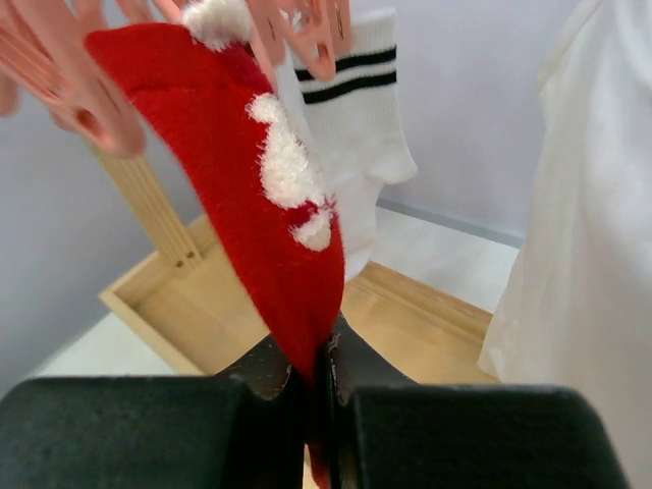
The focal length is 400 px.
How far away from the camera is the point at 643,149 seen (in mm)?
106

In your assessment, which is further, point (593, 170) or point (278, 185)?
point (593, 170)

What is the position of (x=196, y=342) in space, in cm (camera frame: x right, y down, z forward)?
(-16.6, 12.1, 50.7)

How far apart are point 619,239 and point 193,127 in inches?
4.75

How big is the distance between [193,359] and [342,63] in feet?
1.255

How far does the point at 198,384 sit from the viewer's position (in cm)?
3.4

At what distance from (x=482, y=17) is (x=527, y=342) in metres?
0.322

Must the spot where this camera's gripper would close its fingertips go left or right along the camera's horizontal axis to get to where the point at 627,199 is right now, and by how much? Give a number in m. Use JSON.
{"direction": "right", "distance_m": 0.088}

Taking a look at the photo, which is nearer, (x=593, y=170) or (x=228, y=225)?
(x=228, y=225)

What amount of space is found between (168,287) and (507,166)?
49.5 centimetres

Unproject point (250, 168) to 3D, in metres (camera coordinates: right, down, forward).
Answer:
(-0.015, -0.016, 0.081)

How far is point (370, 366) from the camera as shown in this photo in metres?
0.084

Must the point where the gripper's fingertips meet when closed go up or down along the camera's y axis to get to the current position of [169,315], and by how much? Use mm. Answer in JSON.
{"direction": "down", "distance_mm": 73}

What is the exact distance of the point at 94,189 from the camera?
0.586m

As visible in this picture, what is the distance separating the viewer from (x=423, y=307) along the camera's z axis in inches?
17.94

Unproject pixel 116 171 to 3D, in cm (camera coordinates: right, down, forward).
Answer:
(-24.5, -8.9, 46.4)

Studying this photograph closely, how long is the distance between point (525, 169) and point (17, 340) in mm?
724

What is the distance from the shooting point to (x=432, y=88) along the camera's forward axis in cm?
48.2

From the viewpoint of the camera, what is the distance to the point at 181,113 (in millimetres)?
74

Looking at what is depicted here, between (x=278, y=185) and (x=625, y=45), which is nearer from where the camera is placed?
(x=278, y=185)

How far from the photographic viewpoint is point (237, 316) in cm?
52.4

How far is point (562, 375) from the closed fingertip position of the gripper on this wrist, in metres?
0.145

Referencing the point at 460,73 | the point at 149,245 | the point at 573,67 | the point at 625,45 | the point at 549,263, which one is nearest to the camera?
the point at 625,45

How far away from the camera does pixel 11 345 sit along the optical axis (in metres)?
0.560

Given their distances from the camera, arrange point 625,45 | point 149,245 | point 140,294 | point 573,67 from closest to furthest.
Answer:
point 625,45 < point 573,67 < point 140,294 < point 149,245

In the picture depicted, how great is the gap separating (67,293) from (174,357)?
28.2cm

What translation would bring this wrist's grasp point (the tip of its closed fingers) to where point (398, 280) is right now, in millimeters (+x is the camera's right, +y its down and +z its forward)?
(88, 17, 311)
